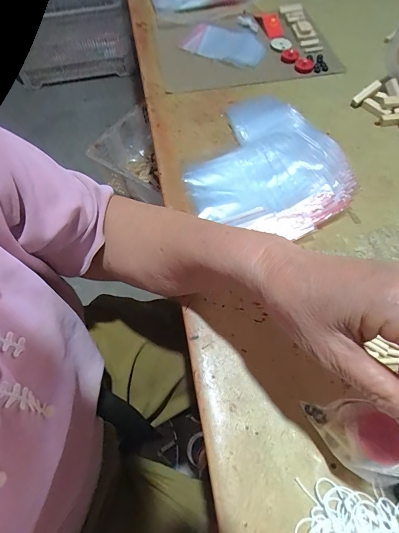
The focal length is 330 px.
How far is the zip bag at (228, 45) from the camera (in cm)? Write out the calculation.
Endpoints: (189, 34), (265, 53)
True size ≈ 13.0 cm
Size in the image = √((265 − 189)² + (53 − 34)²) = 78 px
Distance = focal length × true size / size in the image = 330 × 13.0 / 78 = 55.0 cm
